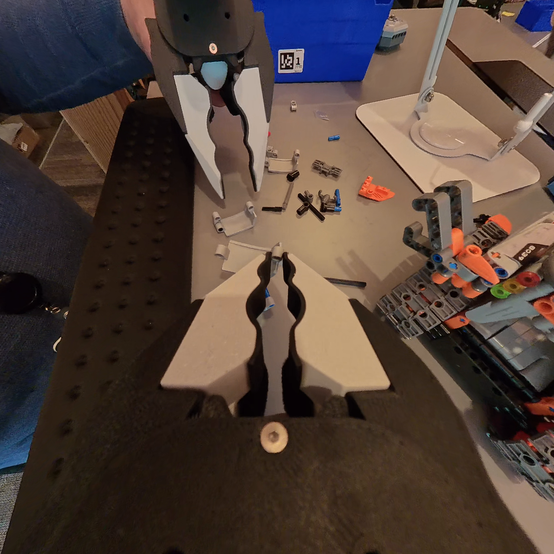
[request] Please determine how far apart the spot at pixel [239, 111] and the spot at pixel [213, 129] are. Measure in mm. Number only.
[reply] 151
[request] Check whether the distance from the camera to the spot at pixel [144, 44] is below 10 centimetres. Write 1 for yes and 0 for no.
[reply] 0
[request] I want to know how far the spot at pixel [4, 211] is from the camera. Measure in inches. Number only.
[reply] 7
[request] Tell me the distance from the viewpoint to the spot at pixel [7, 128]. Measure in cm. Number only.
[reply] 178
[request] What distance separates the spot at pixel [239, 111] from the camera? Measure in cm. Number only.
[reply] 22
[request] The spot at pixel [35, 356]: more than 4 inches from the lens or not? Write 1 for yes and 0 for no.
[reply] 1
